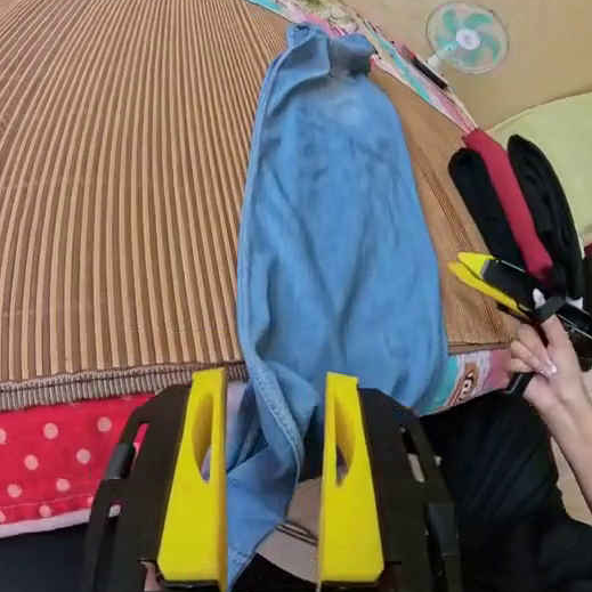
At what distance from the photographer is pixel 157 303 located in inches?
7.93

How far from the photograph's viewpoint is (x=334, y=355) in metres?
0.257

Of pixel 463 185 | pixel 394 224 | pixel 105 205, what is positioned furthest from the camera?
pixel 463 185

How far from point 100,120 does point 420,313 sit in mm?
373

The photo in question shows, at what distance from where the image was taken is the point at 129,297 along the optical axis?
0.634 feet

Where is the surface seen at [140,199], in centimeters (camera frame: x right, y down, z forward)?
(-11.6, -8.0, 23.2)

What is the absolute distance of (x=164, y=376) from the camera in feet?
0.598

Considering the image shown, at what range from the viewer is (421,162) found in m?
0.637

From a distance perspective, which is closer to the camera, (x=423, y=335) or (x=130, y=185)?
(x=130, y=185)

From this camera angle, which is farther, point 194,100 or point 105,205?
point 194,100

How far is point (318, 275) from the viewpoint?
289 millimetres

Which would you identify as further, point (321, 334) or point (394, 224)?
point (394, 224)

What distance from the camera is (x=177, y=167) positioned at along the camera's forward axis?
0.866 ft

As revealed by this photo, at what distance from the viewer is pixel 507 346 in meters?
0.514

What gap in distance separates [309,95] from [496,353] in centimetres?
50.4

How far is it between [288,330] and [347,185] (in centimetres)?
23.2

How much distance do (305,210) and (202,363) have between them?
194mm

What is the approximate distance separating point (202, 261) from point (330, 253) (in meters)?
0.131

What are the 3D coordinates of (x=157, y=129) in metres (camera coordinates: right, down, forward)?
(-0.123, -0.162, 0.273)

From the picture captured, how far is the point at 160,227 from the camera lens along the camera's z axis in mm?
228

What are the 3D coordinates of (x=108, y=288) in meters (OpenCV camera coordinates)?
(-0.119, -0.011, 0.189)

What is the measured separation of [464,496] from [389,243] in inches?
19.53

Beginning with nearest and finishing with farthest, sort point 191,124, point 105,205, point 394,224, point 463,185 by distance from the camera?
point 105,205 → point 191,124 → point 394,224 → point 463,185
